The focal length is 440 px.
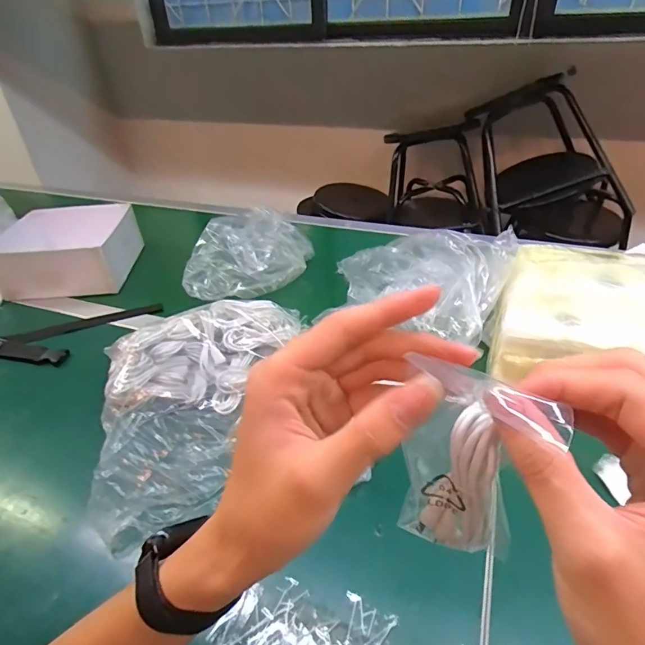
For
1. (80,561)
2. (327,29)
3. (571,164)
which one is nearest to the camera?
(80,561)

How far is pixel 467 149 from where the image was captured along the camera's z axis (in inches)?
56.49

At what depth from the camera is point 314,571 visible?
1.285 feet

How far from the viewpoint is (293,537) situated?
0.596ft

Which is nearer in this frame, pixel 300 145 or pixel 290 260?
pixel 290 260

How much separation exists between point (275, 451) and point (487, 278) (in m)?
0.448

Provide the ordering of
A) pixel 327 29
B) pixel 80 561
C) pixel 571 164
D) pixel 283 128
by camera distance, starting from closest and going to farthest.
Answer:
pixel 80 561 < pixel 571 164 < pixel 327 29 < pixel 283 128

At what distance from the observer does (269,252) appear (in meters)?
0.697

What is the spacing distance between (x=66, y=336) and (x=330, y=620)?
59.1 cm

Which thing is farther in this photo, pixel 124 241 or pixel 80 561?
pixel 124 241

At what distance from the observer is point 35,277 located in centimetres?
72.8

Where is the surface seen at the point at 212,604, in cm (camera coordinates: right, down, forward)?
(-5.2, 13.4, 20.6)

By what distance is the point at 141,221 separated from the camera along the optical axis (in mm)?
1163

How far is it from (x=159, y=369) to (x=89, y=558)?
212 mm

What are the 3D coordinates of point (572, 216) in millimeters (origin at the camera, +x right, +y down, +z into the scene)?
(890, -377, 1550)

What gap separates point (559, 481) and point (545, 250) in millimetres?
533

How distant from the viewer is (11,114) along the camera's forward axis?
1.448 meters

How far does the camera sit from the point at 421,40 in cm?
149.6

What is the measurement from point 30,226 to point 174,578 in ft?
2.859

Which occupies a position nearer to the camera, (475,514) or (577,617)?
(577,617)

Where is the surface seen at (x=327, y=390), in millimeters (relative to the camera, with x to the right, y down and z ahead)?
(2, 33, 213)

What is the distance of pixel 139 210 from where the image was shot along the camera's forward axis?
3.764ft

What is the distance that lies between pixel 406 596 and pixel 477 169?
1.385 metres
